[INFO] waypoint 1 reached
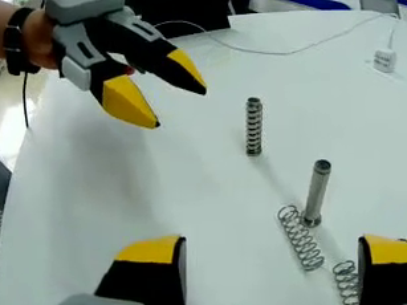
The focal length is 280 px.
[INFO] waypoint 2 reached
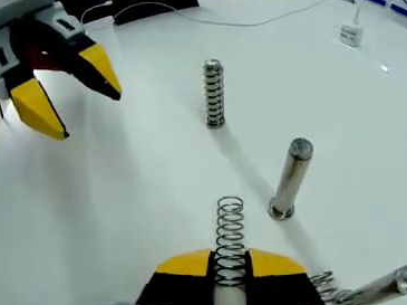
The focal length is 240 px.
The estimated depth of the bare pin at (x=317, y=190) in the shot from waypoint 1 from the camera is 171 mm.
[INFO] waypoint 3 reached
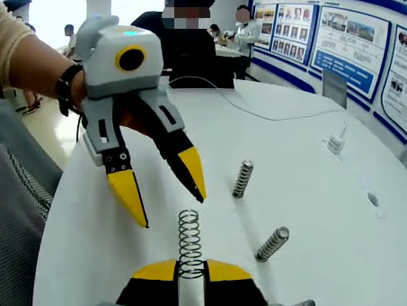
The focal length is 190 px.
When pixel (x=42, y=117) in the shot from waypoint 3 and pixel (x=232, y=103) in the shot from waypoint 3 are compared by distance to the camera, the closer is pixel (x=232, y=103) in the shot from waypoint 3.
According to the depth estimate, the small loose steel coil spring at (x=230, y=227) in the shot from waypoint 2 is 135 mm from the camera.
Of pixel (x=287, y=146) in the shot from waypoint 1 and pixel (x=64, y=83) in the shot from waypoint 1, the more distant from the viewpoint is pixel (x=64, y=83) in the shot from waypoint 1.
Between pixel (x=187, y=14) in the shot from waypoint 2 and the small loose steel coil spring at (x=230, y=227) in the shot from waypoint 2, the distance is 501 mm.
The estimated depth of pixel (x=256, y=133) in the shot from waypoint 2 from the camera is 189 mm.
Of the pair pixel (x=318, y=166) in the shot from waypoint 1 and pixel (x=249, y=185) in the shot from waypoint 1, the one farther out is pixel (x=249, y=185) in the shot from waypoint 1.
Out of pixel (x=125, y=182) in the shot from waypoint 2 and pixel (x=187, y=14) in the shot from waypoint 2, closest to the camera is pixel (x=125, y=182) in the shot from waypoint 2.
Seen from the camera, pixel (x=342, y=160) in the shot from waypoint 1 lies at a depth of 244 mm.
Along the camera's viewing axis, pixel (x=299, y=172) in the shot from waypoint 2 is 102 mm out.
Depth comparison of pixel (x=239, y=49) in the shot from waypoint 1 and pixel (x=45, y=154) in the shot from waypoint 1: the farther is pixel (x=239, y=49) in the shot from waypoint 1.
